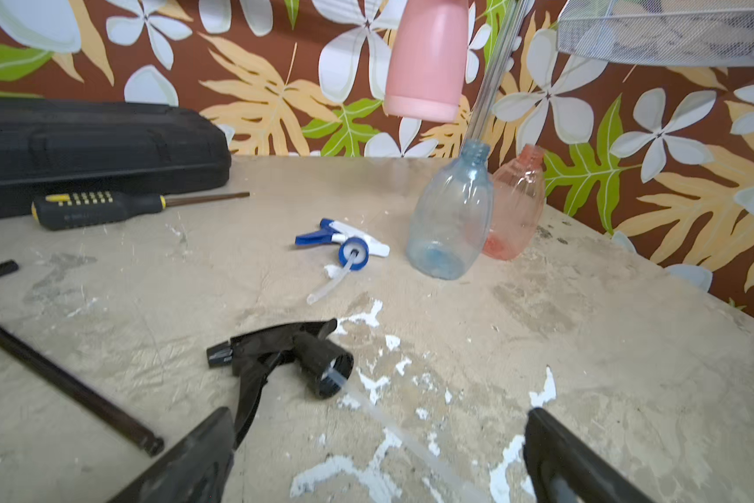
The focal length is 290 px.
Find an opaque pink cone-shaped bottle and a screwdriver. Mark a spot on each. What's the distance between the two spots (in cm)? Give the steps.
Opaque pink cone-shaped bottle: pixel (427, 70), depth ≈ 27.8 cm
Screwdriver: pixel (65, 210), depth ≈ 26.0 cm
Offset in the image plane ≈ 34.8 cm
Depth offset = 27.8 - 26.0 = 1.8 cm
Distance = sqrt(offset in the image plane^2 + depth offset^2) = sqrt(34.8^2 + 1.8^2) = 34.8 cm
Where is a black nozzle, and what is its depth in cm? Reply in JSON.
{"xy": [319, 354], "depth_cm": 19.1}
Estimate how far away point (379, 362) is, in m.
0.232
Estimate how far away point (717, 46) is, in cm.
41.5
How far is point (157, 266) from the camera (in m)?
0.260
